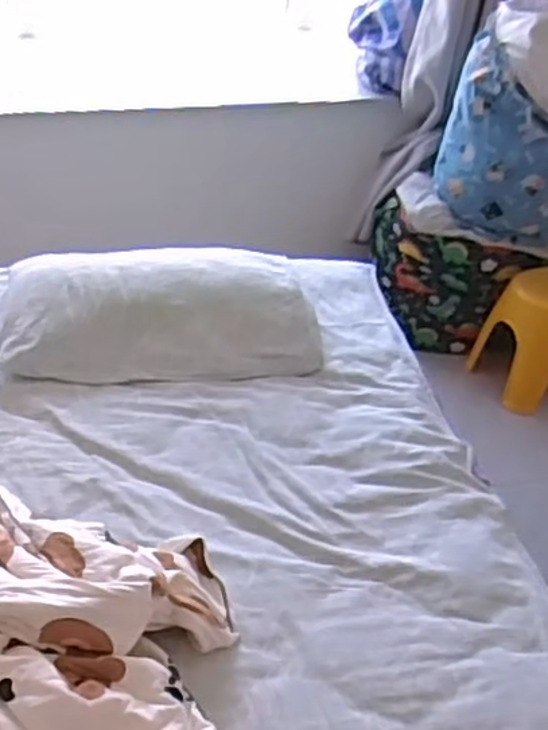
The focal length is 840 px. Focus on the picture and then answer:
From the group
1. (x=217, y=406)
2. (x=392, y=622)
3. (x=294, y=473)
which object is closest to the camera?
(x=392, y=622)

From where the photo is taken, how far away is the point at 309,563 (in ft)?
4.32

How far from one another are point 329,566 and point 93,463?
0.46 m

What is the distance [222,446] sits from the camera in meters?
1.54

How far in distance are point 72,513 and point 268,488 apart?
13.57 inches

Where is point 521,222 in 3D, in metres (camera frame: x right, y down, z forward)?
(0.722, -0.403, 2.709)

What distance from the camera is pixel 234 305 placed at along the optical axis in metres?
1.79

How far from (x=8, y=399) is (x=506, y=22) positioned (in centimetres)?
171.0

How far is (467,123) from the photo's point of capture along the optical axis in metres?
2.64

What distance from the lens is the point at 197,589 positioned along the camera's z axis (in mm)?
1152

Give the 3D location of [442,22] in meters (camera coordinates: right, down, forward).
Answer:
(0.478, -0.991, 2.753)

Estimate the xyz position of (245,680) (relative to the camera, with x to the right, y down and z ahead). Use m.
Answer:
(-0.037, 0.432, 1.099)

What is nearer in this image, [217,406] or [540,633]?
[540,633]

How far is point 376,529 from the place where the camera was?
1.38 m

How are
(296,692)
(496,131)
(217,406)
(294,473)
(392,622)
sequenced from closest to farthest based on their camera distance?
(296,692) < (392,622) < (294,473) < (217,406) < (496,131)

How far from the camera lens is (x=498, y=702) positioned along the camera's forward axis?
110.8cm

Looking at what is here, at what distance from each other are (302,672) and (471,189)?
1.87 meters

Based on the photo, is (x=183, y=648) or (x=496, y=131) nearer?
(x=183, y=648)

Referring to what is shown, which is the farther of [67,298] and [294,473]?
[67,298]

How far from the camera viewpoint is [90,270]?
1.79 metres

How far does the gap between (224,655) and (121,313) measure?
0.81m

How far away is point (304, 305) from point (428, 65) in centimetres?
132.8

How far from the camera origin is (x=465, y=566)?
1.34 m
